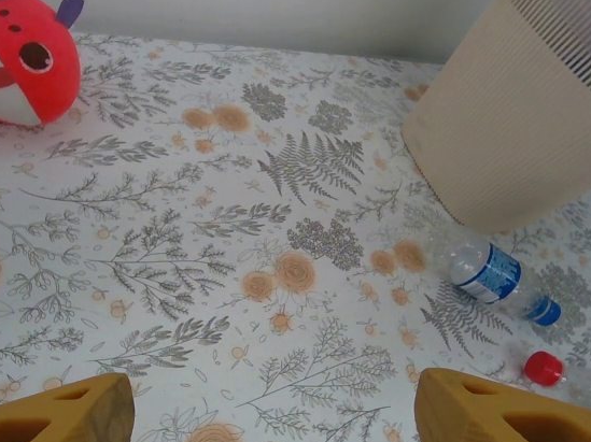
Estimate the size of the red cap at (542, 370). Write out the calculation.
Actual span ≈ 3.1 cm
Endpoints: (536, 383), (550, 355)
Span in pixels = √((550 - 536)² + (383 - 355)²) = 31 px
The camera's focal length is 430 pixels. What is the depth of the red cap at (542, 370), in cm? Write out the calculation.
Distance from the camera = focal length · actual span / span in pixels = 430 · 3.1 / 31 = 43.0 cm
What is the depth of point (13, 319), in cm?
29.8
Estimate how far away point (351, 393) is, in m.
0.361
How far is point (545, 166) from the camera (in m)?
0.418
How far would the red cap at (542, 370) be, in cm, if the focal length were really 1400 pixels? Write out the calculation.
Distance from the camera = focal length · actual span / span in pixels = 1400 · 3.1 / 31 = 140.0 cm
